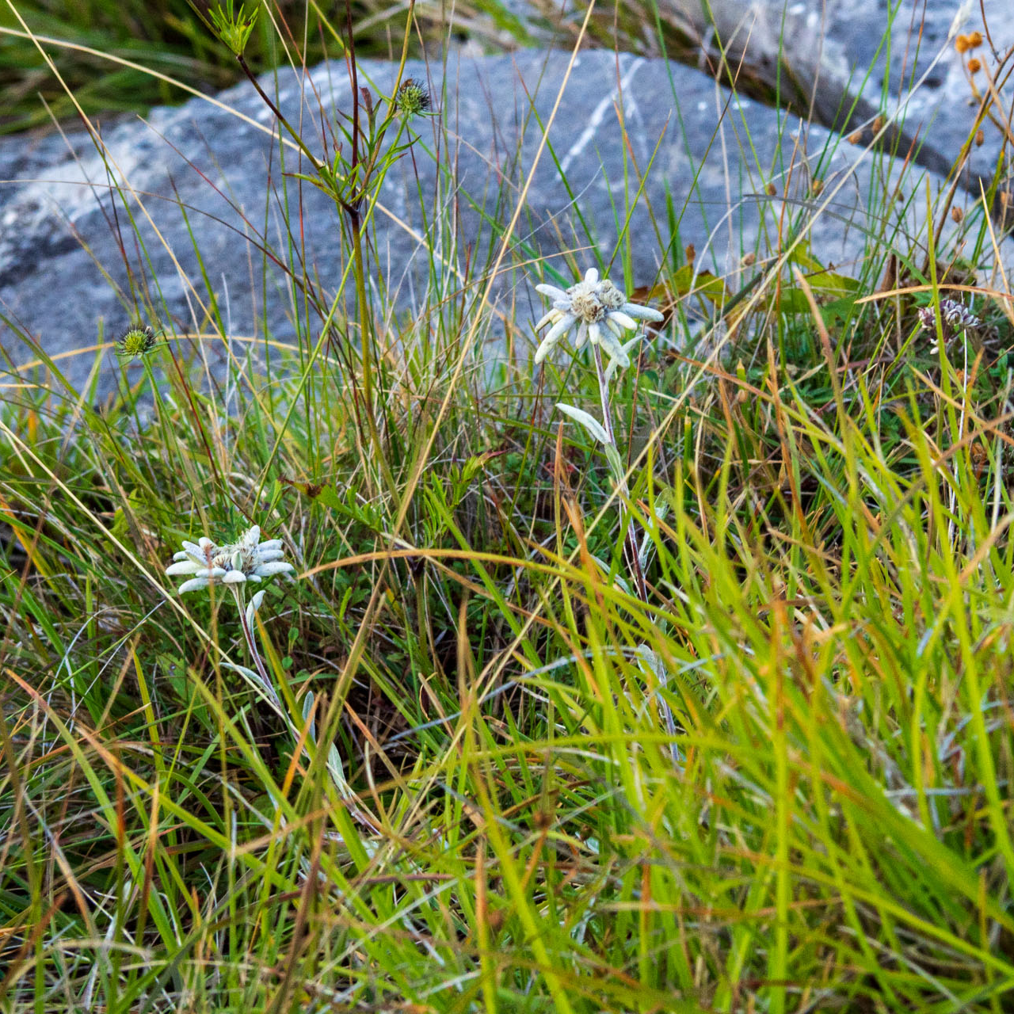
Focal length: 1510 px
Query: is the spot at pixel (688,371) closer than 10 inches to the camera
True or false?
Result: false
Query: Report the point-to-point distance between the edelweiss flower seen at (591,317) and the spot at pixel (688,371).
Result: 5.5 inches
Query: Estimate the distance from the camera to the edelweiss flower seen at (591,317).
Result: 21.5 inches
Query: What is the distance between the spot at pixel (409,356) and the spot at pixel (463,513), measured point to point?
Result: 2.9 inches
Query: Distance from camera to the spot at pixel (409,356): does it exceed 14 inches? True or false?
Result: true
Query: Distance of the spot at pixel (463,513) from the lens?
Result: 26.1 inches
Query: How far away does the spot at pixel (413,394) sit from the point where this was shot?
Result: 25.5 inches
